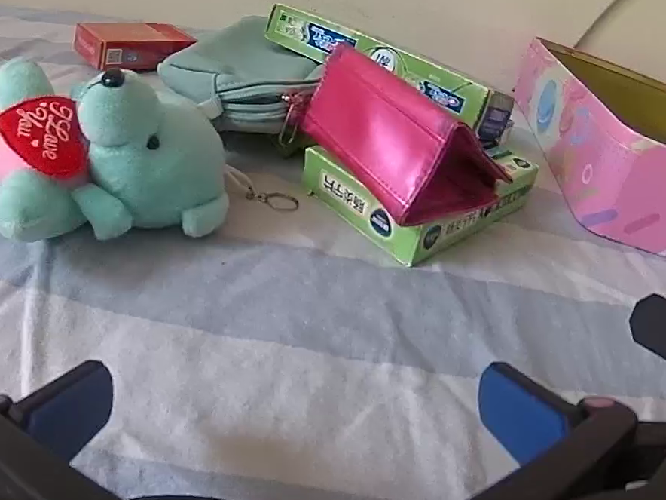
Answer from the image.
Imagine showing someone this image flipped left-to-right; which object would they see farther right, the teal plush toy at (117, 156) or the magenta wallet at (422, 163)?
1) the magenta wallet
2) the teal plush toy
2
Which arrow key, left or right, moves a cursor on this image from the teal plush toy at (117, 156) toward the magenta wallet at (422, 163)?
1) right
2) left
1
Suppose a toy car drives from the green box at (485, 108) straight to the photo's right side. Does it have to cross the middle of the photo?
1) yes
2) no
2
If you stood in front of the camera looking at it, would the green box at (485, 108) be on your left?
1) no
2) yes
2
